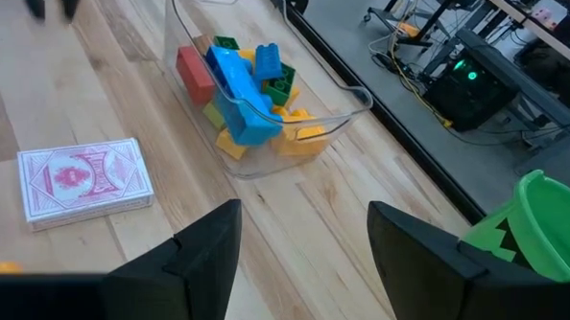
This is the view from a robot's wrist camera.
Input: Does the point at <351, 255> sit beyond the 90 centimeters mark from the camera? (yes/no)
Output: No.
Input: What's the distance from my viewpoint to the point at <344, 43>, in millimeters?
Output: Around 2910 millimeters.
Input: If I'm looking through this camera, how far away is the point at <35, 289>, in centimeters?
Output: The camera is 3.4 centimeters from the point at <35, 289>.
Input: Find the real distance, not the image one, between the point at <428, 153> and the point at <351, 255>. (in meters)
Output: About 0.260 meters apart.
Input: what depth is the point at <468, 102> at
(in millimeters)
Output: Its depth is about 2656 millimeters.
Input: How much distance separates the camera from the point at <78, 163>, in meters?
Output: The depth is 0.264 meters.
